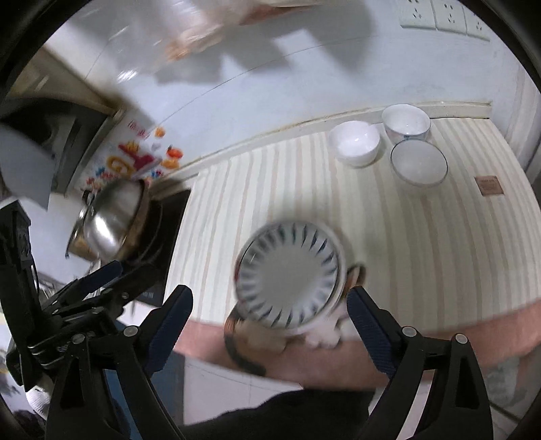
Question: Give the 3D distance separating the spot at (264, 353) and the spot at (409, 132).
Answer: Around 54.9 cm.

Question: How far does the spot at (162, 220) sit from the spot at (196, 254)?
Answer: Around 23.5 cm.

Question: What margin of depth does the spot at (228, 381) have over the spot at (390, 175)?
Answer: Around 72.2 cm.

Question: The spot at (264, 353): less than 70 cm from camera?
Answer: Yep.

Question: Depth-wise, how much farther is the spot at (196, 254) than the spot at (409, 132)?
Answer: Around 15.0 cm.

